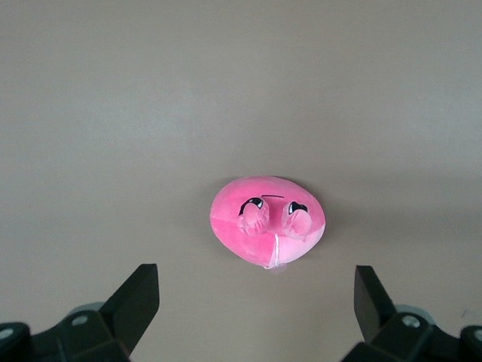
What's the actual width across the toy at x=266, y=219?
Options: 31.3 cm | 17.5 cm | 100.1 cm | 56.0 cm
17.5 cm
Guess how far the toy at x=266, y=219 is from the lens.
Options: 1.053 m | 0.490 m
0.490 m
